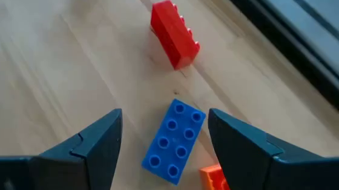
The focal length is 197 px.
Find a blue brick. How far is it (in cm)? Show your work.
Pixel: (173, 140)
Edges: (158, 175), (191, 107)
Apparent size = √((191 - 158)² + (175 - 107)²) = 76 px
Physical size ≈ 6.4 cm
Distance from the camera = focal length × physical size / apparent size = 197 × 6.4 / 76 = 16.6 cm
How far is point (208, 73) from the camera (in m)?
0.22
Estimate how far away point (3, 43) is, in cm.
20.8
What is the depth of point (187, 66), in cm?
21.6
